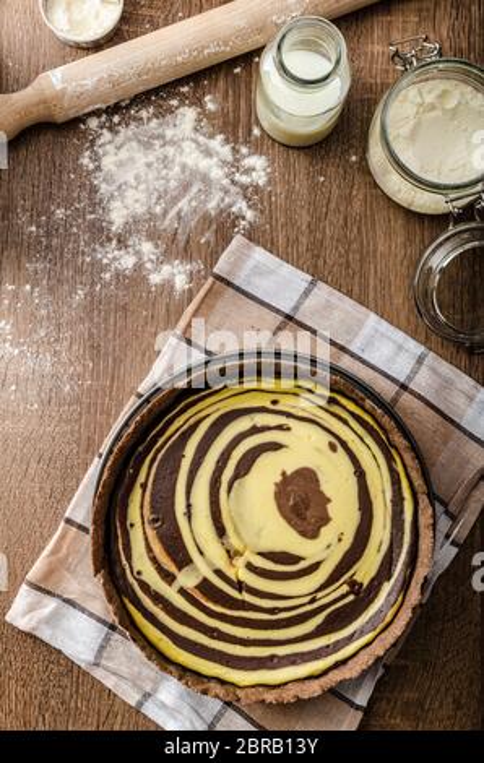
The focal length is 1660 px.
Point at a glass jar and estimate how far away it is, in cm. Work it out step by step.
Position in the image: (302, 81)
Endpoints: (289, 145), (315, 17)
Size in the image = sqrt((315 - 289)^2 + (145 - 17)^2) = 131 px
True size ≈ 9.5 cm
Distance from the camera = focal length * true size / size in the image = 1660 * 9.5 / 131 = 120.4 cm
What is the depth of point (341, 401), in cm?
117.7
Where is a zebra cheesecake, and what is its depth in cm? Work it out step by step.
Position in the image: (262, 536)
Endpoints: (93, 543), (431, 530)
Size in the image = sqrt((431 - 93)^2 + (543 - 530)^2) = 338 px
True size ≈ 24.0 cm
Distance from the camera = focal length * true size / size in the image = 1660 * 24.0 / 338 = 117.9 cm
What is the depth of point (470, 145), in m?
1.218
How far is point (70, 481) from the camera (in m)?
1.230
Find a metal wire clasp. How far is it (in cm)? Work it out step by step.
Position in the image: (413, 51)
Endpoints: (390, 56), (440, 46)
Size in the image = sqrt((440 - 390)^2 + (56 - 46)^2) = 51 px
True size ≈ 3.9 cm
Distance from the camera = focal length * true size / size in the image = 1660 * 3.9 / 51 = 126.9 cm
